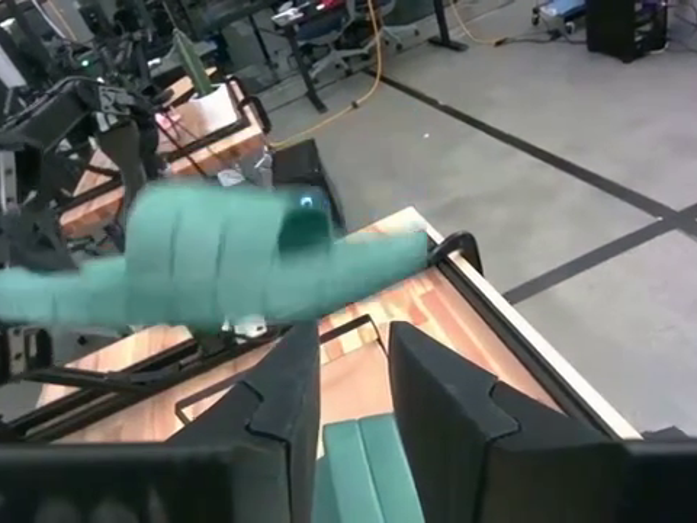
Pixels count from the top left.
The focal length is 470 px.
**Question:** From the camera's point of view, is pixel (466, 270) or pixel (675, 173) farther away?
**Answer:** Pixel (675, 173)

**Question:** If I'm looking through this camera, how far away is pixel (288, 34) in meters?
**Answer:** Around 4.0 m

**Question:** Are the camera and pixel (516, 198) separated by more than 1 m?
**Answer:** Yep

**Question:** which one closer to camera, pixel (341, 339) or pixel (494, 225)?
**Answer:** Pixel (341, 339)

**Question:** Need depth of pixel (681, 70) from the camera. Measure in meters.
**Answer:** Around 2.7 m

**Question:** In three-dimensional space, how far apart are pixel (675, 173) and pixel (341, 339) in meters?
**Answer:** Around 2.0 m

